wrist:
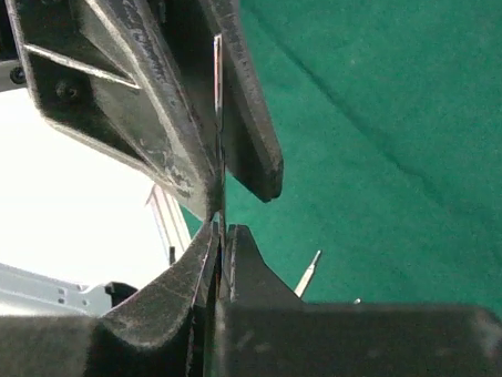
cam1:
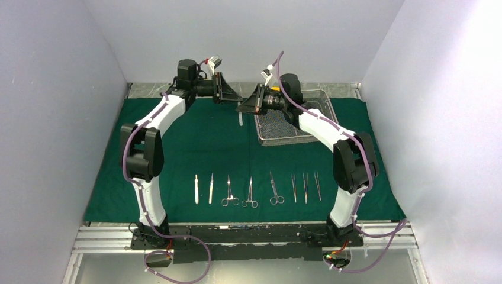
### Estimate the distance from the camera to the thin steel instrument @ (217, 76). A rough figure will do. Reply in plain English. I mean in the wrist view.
Close to 121 mm.

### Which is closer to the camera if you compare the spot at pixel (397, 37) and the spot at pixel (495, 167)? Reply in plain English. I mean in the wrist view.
The spot at pixel (495, 167) is nearer.

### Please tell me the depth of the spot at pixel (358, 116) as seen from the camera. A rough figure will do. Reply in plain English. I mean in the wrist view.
Depth: 438 mm.

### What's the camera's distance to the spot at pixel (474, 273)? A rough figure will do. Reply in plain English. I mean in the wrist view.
Depth: 322 mm.

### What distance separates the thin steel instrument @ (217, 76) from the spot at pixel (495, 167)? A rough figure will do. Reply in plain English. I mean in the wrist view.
About 263 mm, straight-line.

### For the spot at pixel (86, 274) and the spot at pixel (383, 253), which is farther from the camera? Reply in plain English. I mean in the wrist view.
I think the spot at pixel (86, 274).

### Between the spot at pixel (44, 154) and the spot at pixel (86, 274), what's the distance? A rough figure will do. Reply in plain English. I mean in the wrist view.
The distance is about 294 mm.

